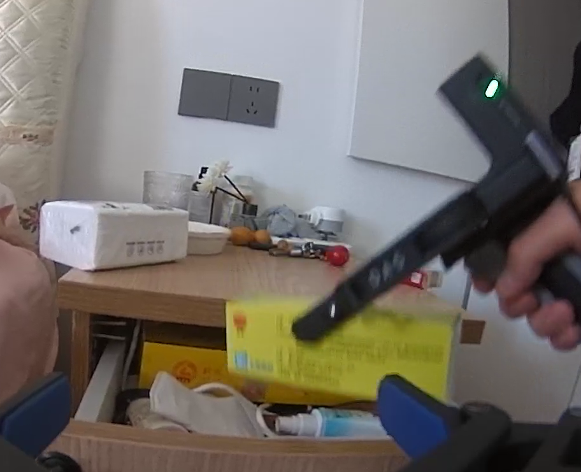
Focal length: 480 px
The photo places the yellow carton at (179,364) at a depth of 40.2 centimetres.
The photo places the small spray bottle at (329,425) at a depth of 40.9 centimetres.
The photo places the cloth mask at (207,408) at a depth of 37.8 centimetres.
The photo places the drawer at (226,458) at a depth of 20.4 centimetres.
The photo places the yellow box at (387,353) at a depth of 25.7 centimetres.
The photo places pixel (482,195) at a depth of 21.9 centimetres.
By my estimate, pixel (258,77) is 81.0 centimetres from the camera.
